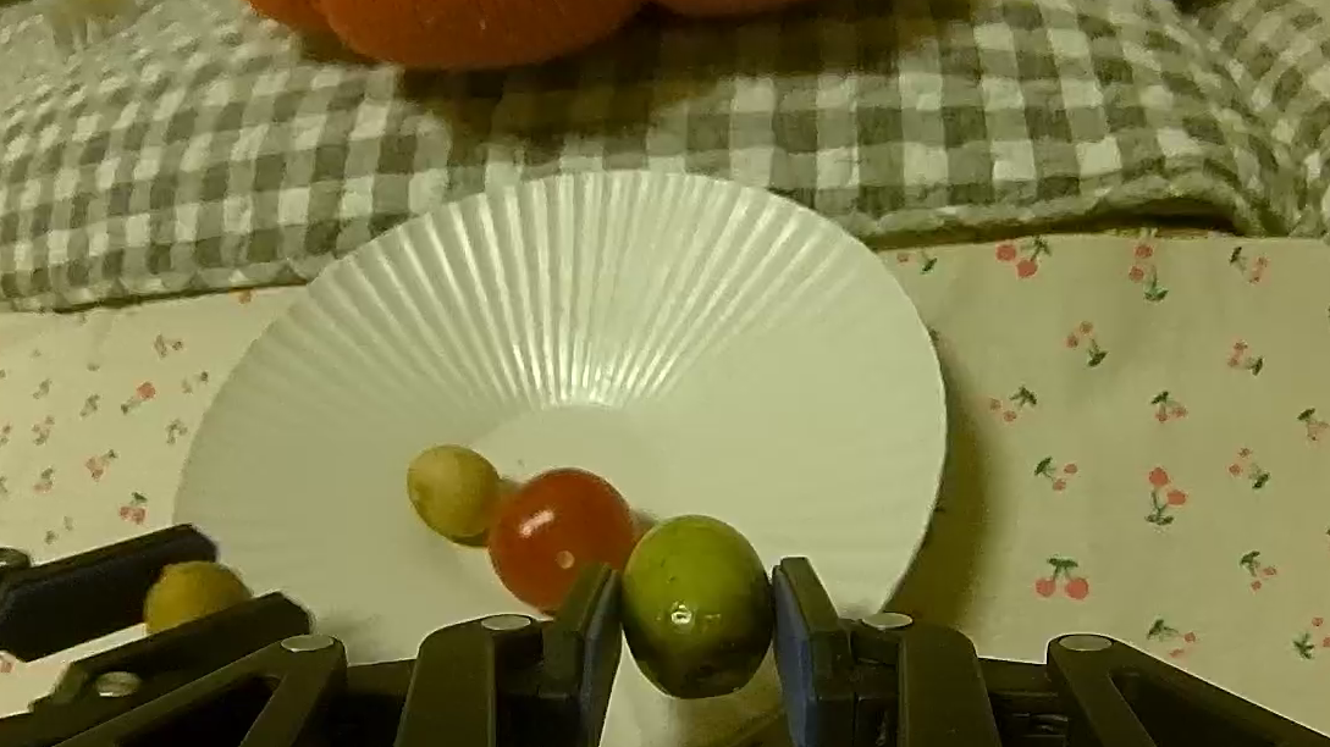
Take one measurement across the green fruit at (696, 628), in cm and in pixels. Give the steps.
True size ≈ 2.8 cm
Edge pixels: (696, 515), (696, 697)
Size in pixels = 697 - 515 = 182 px
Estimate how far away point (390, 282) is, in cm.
28.8
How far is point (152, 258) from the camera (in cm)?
35.1
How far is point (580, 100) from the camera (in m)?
0.332
